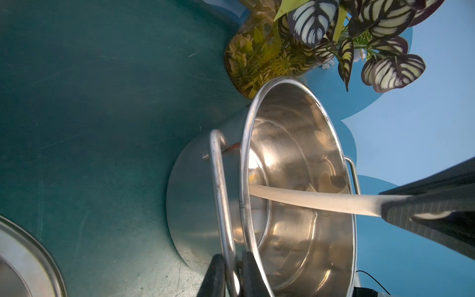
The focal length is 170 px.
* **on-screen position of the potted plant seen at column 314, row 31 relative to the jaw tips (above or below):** Above.
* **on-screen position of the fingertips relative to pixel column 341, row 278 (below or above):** Above.
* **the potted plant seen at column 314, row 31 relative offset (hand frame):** Right 0.094 meters; up 0.122 meters; forward 0.175 meters.
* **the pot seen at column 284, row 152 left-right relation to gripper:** Right.
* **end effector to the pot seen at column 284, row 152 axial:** 0.216 meters.
